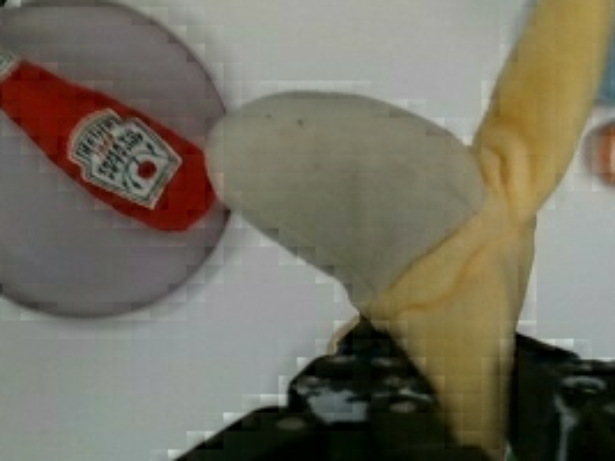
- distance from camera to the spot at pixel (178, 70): 509 mm
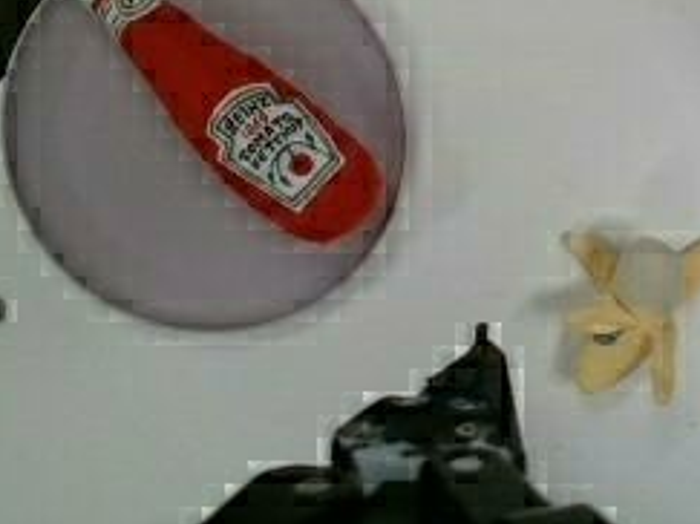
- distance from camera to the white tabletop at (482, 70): 546 mm
